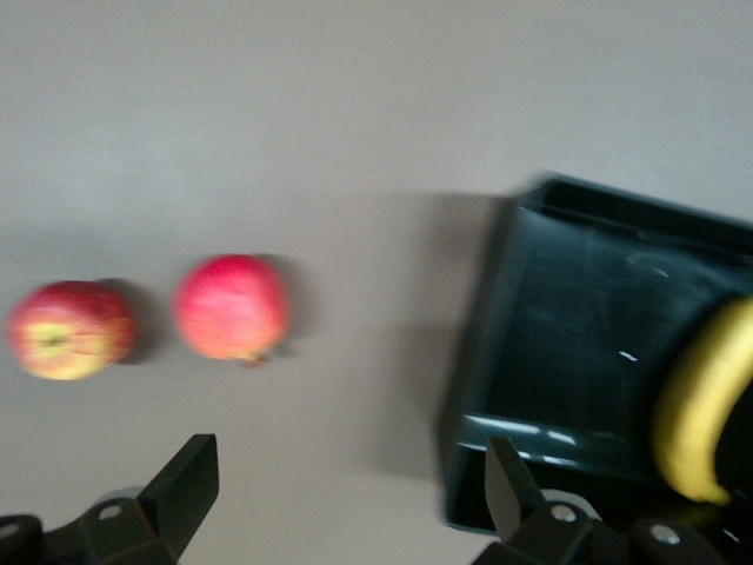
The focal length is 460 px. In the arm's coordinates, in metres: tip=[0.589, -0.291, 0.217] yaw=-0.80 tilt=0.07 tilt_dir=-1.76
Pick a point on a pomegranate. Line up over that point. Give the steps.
Pomegranate: pixel (232, 306)
Spot straight below the gripper: (358, 324)
Error right in the image ≈ -0.084 m
Error up in the image ≈ 0.030 m
Image right, in the arm's axes = (cos(yaw), sin(yaw)) = (cos(-0.80), sin(-0.80)) = (0.697, -0.717)
Image up, in the arm's axes = (-sin(yaw), cos(yaw)) = (0.717, 0.697)
Move = error right · image right + error up · image up = -0.084 · (0.697, -0.717) + 0.030 · (0.717, 0.697) = (-0.037, 0.081) m
Goal = tip + move = (0.589, -0.291) + (-0.037, 0.081) = (0.552, -0.210) m
Distance to move = √((-0.037)² + 0.081²) = 0.089 m
Lined up already (within 0.02 m)? 0.089 ≥ 0.02, so no
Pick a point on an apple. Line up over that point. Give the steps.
Apple: pixel (70, 331)
Spot straight below the gripper: (358, 324)
Error right in the image ≈ -0.199 m
Error up in the image ≈ 0.013 m
Image right, in the arm's axes = (cos(yaw), sin(yaw)) = (cos(-0.80), sin(-0.80)) = (0.697, -0.717)
Image up, in the arm's axes = (-sin(yaw), cos(yaw)) = (0.717, 0.697)
Move = error right · image right + error up · image up = -0.199 · (0.697, -0.717) + 0.013 · (0.717, 0.697) = (-0.129, 0.152) m
Goal = tip + move = (0.589, -0.291) + (-0.129, 0.152) = (0.460, -0.139) m
Distance to move = √((-0.129)² + 0.152²) = 0.199 m
Lined up already (within 0.02 m)? 0.199 ≥ 0.02, so no
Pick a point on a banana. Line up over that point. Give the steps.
Banana: pixel (706, 406)
Spot straight below the gripper: (358, 324)
Error right in the image ≈ 0.278 m
Error up in the image ≈ -0.065 m
Image right, in the arm's axes = (cos(yaw), sin(yaw)) = (cos(-0.80), sin(-0.80)) = (0.697, -0.717)
Image up, in the arm's axes = (-sin(yaw), cos(yaw)) = (0.717, 0.697)
Move = error right · image right + error up · image up = 0.278 · (0.697, -0.717) + (-0.065) · (0.717, 0.697) = (0.147, -0.245) m
Goal = tip + move = (0.589, -0.291) + (0.147, -0.245) = (0.736, -0.536) m
Distance to move = √(0.147² + (-0.245)²) = 0.286 m
Lined up already (within 0.02 m)? 0.286 ≥ 0.02, so no
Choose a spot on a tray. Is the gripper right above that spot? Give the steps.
Tray: pixel (553, 354)
Spot straight below the gripper: (358, 324)
Error right in the image ≈ 0.168 m
Error up in the image ≈ -0.031 m
Image right, in the arm's axes = (cos(yaw), sin(yaw)) = (cos(-0.80), sin(-0.80)) = (0.697, -0.717)
Image up, in the arm's axes = (-sin(yaw), cos(yaw)) = (0.717, 0.697)
Move = error right · image right + error up · image up = 0.168 · (0.697, -0.717) + (-0.031) · (0.717, 0.697) = (0.095, -0.142) m
Goal = tip + move = (0.589, -0.291) + (0.095, -0.142) = (0.684, -0.433) m
Distance to move = √(0.095² + (-0.142)²) = 0.171 m
Lined up (within 0.02 m)? 0.171 ≥ 0.02, so no
